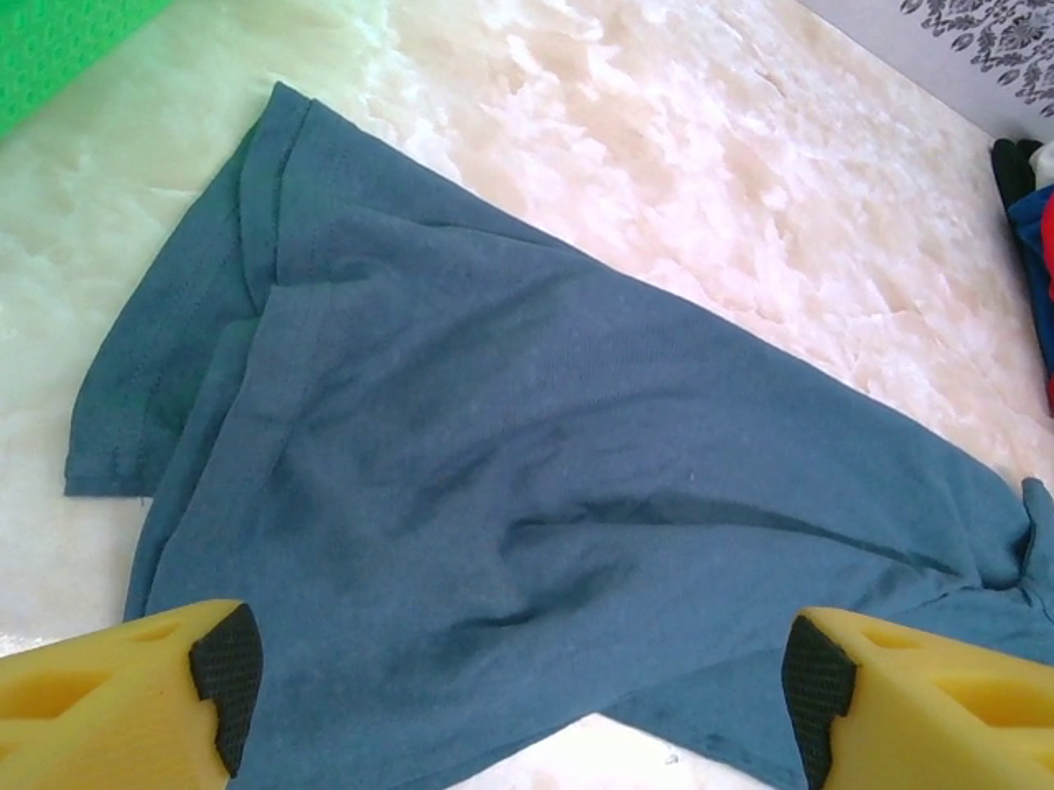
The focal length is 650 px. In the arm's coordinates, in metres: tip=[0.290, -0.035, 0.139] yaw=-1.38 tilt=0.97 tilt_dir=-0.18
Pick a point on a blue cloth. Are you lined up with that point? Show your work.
Blue cloth: pixel (511, 494)
Where the gripper would land, going straight down: (328, 663)
Offset right in the picture ~ 0.059 m
Offset up in the picture ~ 0.060 m
Picture right, in the arm's axes = (cos(yaw), sin(yaw)) = (cos(-1.38), sin(-1.38)) = (0.190, -0.982)
Picture up, in the arm's axes = (-sin(yaw), cos(yaw)) = (0.982, 0.190)
Move = offset right * picture right + offset up * picture up = 0.059 * (0.190, -0.982) + 0.060 * (0.982, 0.190) = (0.070, -0.047) m
Target = tip + move = (0.290, -0.035) + (0.070, -0.047) = (0.360, -0.082) m
Length of the move = sqrt(0.070**2 + (-0.047)**2) = 0.084 m
Lined up (within 0.02 m)? 0.084 >= 0.02, so no
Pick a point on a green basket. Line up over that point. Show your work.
Green basket: pixel (53, 40)
Where the gripper would land, going straight down: (328, 663)
Offset right in the picture ~ -0.108 m
Offset up in the picture ~ 0.164 m
Picture right, in the arm's axes = (cos(yaw), sin(yaw)) = (cos(-1.38), sin(-1.38)) = (0.190, -0.982)
Picture up, in the arm's axes = (-sin(yaw), cos(yaw)) = (0.982, 0.190)
Move = offset right * picture right + offset up * picture up = -0.108 * (0.190, -0.982) + 0.164 * (0.982, 0.190) = (0.141, 0.137) m
Target = tip + move = (0.290, -0.035) + (0.141, 0.137) = (0.431, 0.102) m
Length of the move = sqrt(0.141**2 + 0.137**2) = 0.197 m
Lined up before the move (within 0.02 m)? 0.197 >= 0.02, so no
